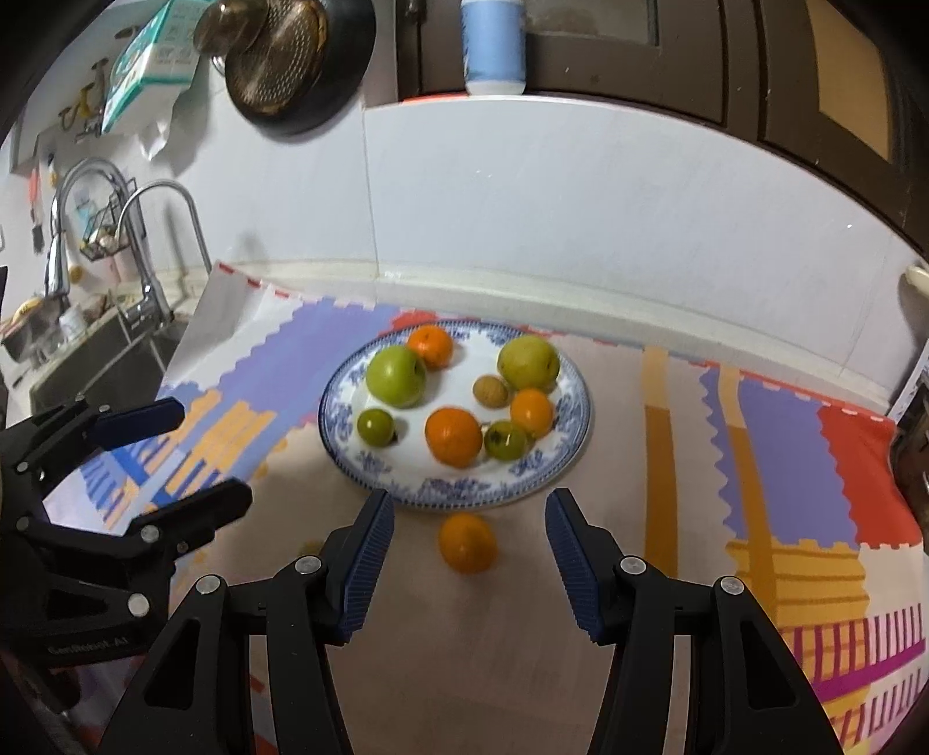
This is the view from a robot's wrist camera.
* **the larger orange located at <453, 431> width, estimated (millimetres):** 39
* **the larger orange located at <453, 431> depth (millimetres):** 219
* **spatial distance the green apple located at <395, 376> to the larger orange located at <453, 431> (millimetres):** 71
